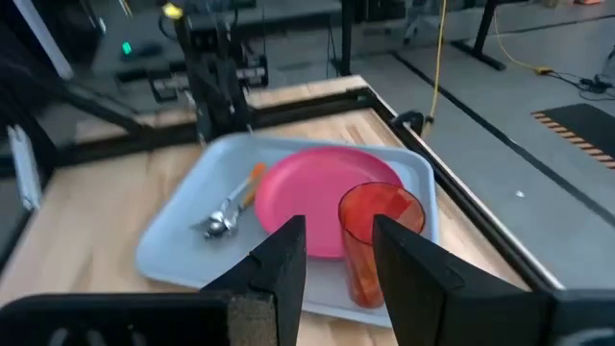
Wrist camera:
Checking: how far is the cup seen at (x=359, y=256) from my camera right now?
Close to 0.331 m.
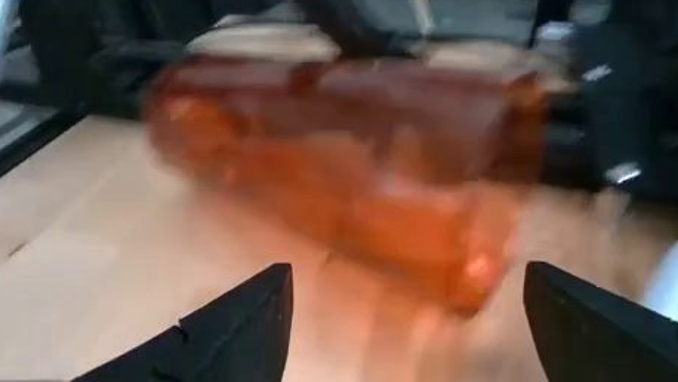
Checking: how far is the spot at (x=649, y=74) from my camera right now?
Close to 0.267 m.
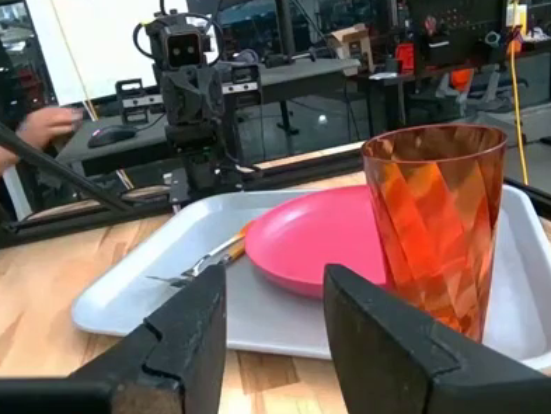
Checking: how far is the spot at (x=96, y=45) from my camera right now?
Close to 2.753 m.
